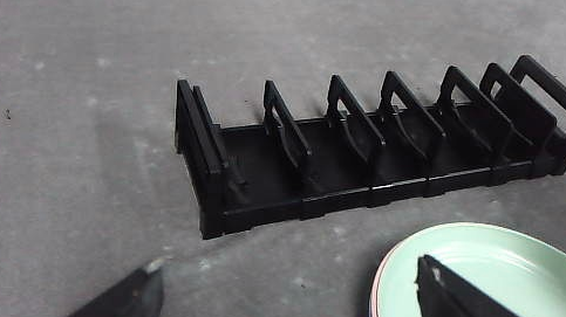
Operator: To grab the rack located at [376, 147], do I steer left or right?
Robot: right
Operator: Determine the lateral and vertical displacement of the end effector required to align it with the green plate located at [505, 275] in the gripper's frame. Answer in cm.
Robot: right: 18.2 centimetres, then down: 19.1 centimetres
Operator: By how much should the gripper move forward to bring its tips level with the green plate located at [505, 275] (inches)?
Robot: 11.2 inches
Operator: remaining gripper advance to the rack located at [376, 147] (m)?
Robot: 0.325 metres
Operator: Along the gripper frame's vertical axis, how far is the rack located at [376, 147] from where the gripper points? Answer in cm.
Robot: down: 9.1 centimetres
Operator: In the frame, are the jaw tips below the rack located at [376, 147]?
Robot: yes
